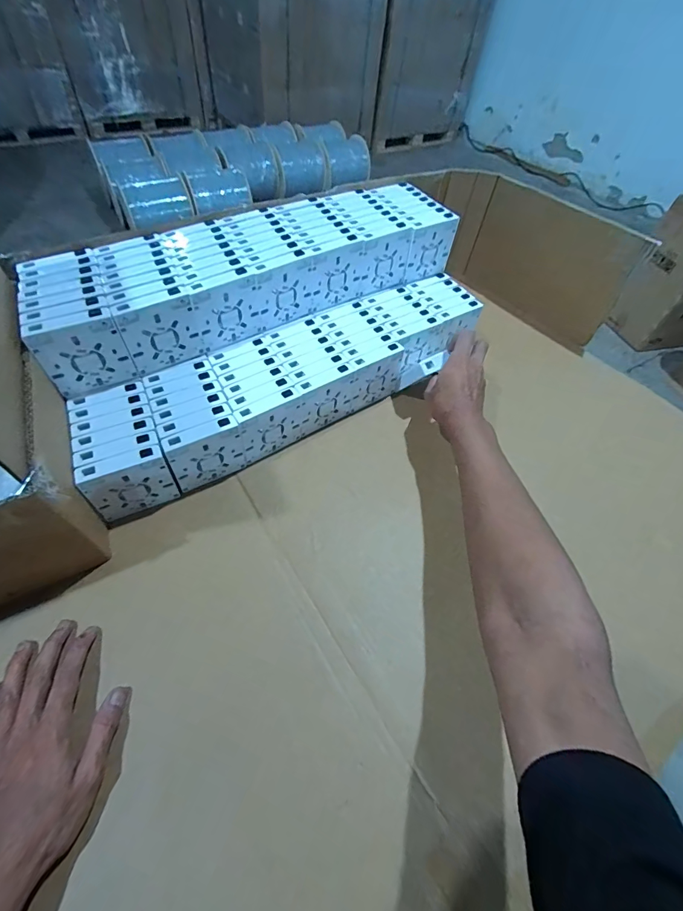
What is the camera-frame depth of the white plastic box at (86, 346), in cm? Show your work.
Opposite edges: (37, 361), (120, 334)
Real size parallel to the image plane ≈ 9.9 cm
Size in pixels = √((120 - 37)² + (361 - 334)²) = 87 px
Focal length ≈ 380 px
Depth = focal length · real size / size in pixels = 380 · 9.9 / 87 = 43.2 cm
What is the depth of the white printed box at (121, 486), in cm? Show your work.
Opposite edges: (87, 500), (169, 470)
Real size parallel to the image plane ≈ 10.0 cm
Size in pixels = √((169 - 87)² + (500 - 470)²) = 87 px
Depth = focal length · real size / size in pixels = 380 · 10.0 / 87 = 43.7 cm
